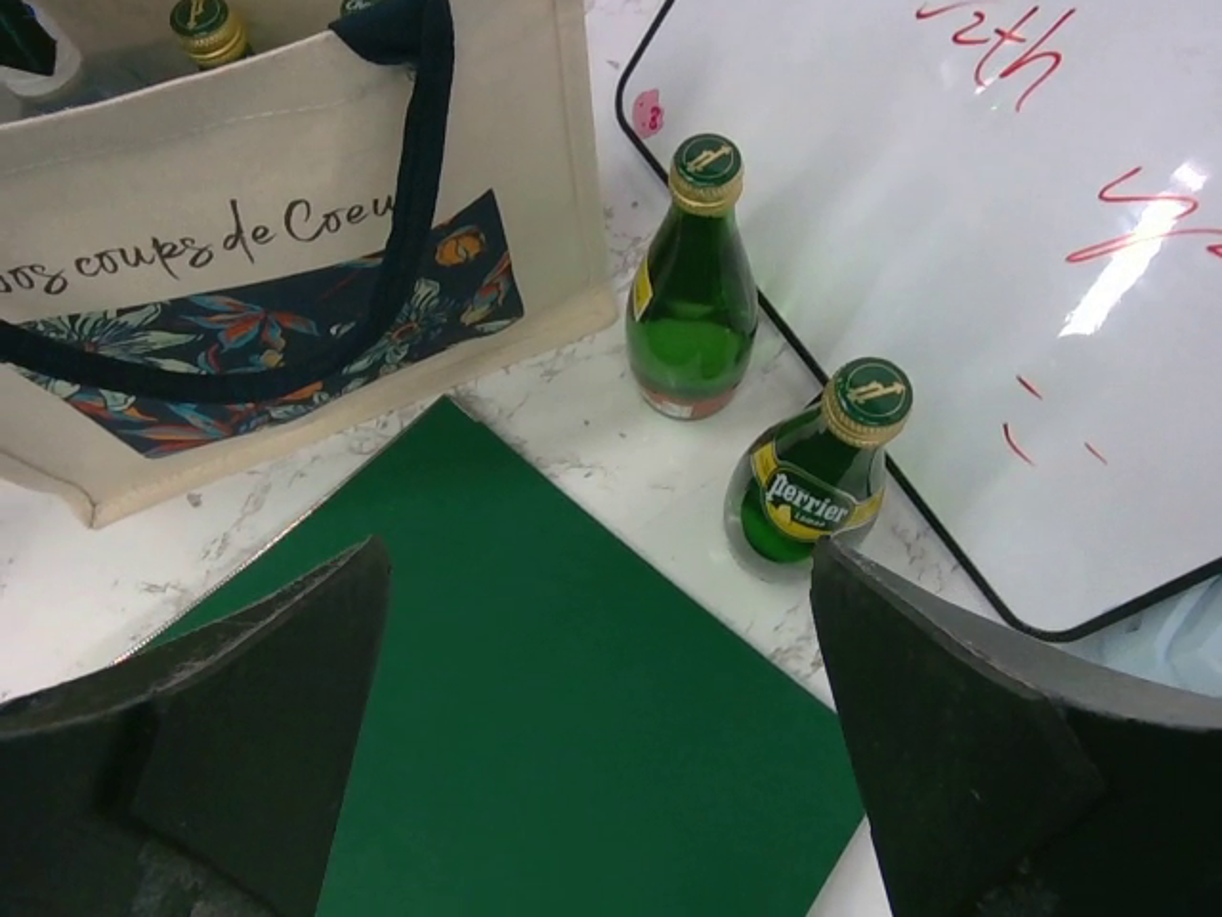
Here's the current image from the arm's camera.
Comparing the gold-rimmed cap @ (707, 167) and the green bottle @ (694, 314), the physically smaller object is the gold-rimmed cap.
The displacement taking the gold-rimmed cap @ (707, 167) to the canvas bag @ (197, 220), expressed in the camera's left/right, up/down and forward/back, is 0.180 m to the left, 0.025 m down and 0.017 m back.
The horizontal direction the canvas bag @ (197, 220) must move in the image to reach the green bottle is right.
